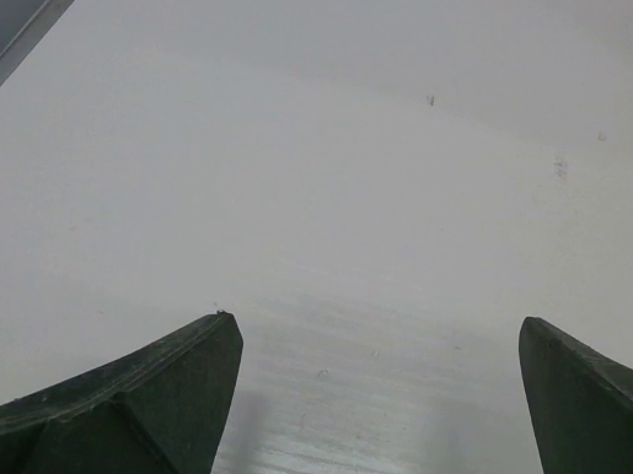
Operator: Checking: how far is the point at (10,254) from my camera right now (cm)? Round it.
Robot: 22 centimeters
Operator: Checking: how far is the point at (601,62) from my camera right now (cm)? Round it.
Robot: 29 centimeters
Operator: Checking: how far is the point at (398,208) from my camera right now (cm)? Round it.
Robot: 24 centimeters
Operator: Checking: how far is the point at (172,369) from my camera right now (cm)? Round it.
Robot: 11 centimeters
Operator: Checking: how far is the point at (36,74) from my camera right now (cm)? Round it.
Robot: 28 centimeters
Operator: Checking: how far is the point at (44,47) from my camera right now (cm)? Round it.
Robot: 29 centimeters
